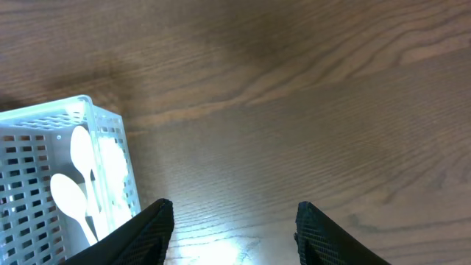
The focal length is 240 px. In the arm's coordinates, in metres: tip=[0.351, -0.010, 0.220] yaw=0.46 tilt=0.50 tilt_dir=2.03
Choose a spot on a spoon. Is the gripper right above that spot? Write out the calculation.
Spoon: pixel (69, 198)
Spot straight below the gripper: (233, 169)
Offset right in the image ≈ -0.210 m
Offset up in the image ≈ -0.040 m
Image right, in the arm's axes = (cos(yaw), sin(yaw)) = (cos(0.46), sin(0.46)) = (0.896, 0.444)
Image up, in the arm's axes = (-sin(yaw), cos(yaw)) = (-0.444, 0.896)
Move = offset right × image right + offset up × image up = -0.210 × (0.896, 0.444) + (-0.040) × (-0.444, 0.896) = (-0.170, -0.129) m
New position = tip + move = (0.351, -0.010) + (-0.170, -0.129) = (0.181, -0.139) m
Length of the move = √((-0.170)² + (-0.129)²) = 0.213 m
Lined up (within 0.02 m)? 0.213 ≥ 0.02, so no
